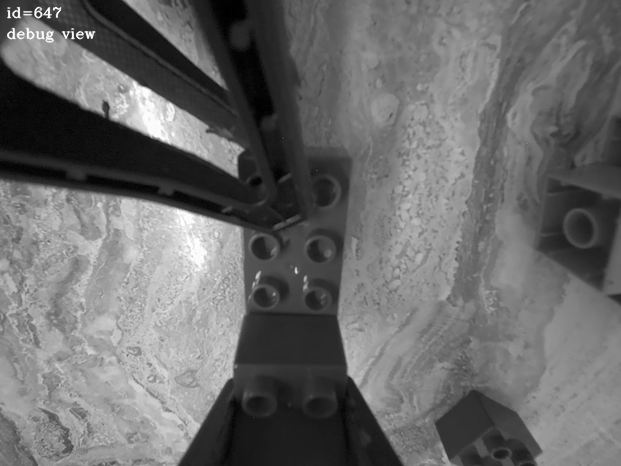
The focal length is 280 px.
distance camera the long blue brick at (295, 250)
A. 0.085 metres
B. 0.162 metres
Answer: A. 0.085 metres
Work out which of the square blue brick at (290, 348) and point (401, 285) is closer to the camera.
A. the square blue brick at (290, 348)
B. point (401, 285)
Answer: A. the square blue brick at (290, 348)
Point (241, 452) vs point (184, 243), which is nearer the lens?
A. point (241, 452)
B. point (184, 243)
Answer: A. point (241, 452)
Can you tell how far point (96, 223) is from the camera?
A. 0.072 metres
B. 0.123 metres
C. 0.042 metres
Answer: B. 0.123 metres
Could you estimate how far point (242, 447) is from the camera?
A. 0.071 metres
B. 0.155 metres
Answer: A. 0.071 metres
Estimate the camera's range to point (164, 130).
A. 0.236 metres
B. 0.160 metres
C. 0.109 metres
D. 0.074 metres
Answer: C. 0.109 metres
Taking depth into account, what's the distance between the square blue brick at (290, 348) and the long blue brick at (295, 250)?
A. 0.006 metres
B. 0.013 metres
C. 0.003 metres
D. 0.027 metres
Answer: D. 0.027 metres
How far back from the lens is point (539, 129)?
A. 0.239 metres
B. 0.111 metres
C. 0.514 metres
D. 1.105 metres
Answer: B. 0.111 metres
